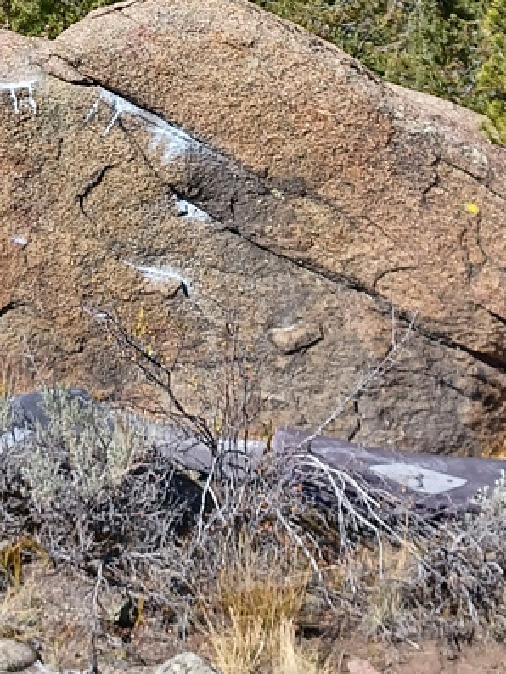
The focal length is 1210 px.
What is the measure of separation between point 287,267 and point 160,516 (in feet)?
6.27

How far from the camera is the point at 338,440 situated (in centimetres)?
610

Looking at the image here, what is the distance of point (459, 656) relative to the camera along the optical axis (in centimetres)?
447

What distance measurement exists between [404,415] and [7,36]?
121 inches

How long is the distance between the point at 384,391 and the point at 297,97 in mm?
1562

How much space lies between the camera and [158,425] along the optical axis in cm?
581

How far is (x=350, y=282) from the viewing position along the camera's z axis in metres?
6.25

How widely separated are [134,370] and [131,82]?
1.53 metres

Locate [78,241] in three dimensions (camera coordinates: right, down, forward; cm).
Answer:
(-93, -51, 638)

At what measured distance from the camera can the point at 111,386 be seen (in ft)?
21.2

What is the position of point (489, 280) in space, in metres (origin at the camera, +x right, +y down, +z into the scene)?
(1.19, -0.28, 6.18)

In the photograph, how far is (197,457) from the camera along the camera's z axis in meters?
5.50

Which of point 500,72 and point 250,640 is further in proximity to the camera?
point 500,72

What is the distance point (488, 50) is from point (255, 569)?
608 cm

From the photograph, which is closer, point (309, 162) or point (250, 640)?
point (250, 640)

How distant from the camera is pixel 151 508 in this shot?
15.8ft

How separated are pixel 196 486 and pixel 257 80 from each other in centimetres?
220

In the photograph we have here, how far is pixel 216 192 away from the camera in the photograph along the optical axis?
247 inches

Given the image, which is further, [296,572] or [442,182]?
[442,182]

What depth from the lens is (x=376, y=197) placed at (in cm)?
617

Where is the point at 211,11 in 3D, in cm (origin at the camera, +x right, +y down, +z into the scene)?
(-22, -172, 633)
